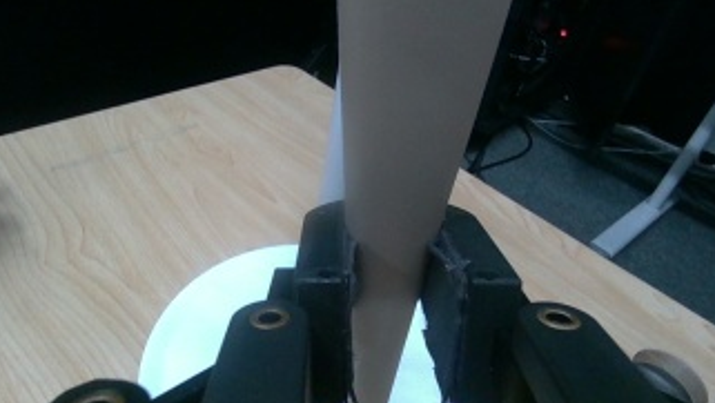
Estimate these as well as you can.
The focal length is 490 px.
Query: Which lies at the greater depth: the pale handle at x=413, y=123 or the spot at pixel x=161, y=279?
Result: The spot at pixel x=161, y=279.
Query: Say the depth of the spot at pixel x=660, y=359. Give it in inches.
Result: 14 inches.
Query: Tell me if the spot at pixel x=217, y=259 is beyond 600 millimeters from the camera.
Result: No.
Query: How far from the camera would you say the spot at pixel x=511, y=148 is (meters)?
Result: 1.72 meters.
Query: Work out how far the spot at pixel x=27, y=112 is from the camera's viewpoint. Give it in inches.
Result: 49 inches.
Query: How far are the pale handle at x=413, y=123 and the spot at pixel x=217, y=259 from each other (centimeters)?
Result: 33 centimeters.
